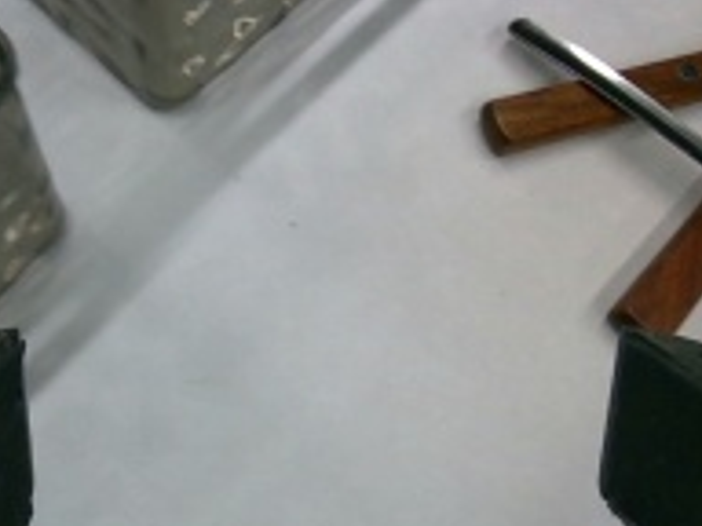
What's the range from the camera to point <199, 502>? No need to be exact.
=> Close to 19 cm.
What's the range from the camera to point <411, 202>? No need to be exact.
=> Close to 23 cm.
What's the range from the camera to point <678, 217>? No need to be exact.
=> Close to 24 cm.
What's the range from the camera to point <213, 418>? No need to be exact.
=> Close to 20 cm.
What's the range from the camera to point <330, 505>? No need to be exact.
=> Close to 20 cm.
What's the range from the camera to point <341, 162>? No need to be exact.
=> Close to 23 cm.
